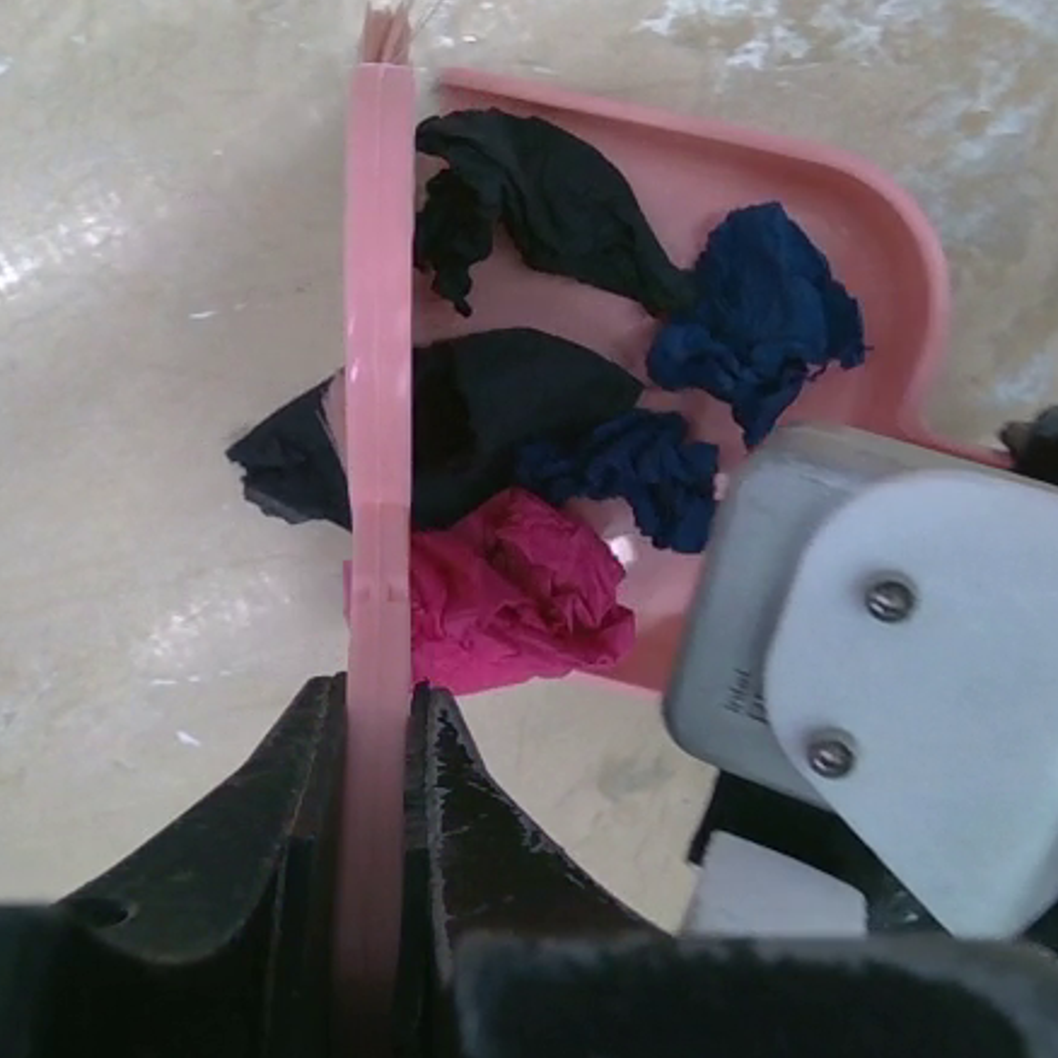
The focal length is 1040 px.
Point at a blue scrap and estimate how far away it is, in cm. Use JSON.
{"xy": [764, 327], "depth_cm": 25.0}
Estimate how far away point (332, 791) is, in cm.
10.3
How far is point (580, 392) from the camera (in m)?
0.255
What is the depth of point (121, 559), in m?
0.286
